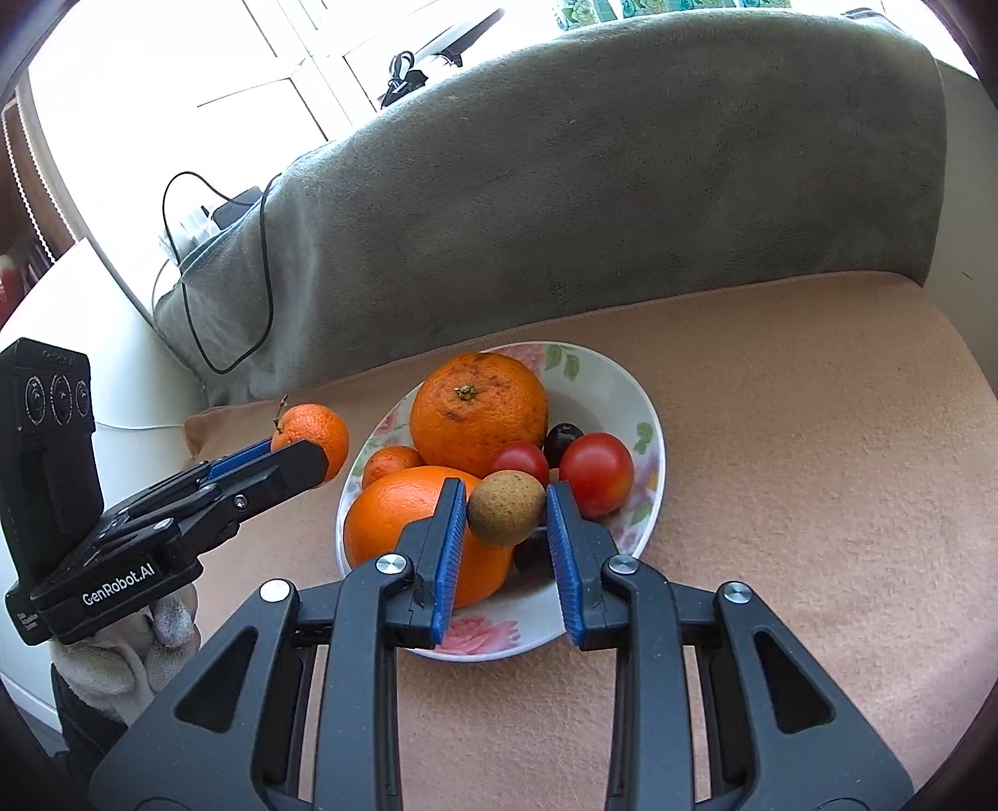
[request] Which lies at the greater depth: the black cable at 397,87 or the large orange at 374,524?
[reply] the black cable
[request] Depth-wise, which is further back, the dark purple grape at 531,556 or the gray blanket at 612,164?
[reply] the gray blanket
